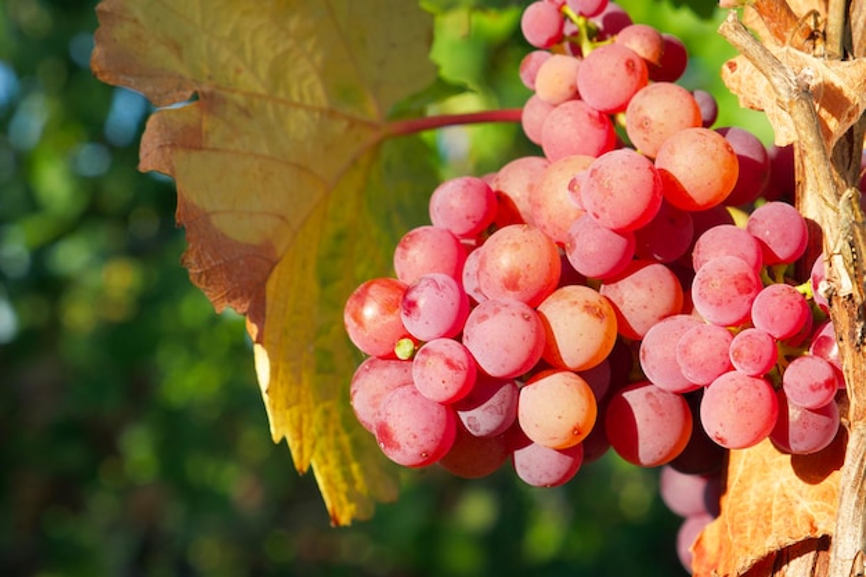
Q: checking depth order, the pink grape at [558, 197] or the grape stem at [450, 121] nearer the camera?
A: The pink grape.
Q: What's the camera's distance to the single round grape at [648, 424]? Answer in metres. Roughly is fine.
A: Approx. 0.28 m.
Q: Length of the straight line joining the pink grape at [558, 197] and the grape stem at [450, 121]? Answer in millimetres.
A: Approx. 77 mm.
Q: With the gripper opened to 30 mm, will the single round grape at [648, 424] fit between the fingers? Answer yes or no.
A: Yes.
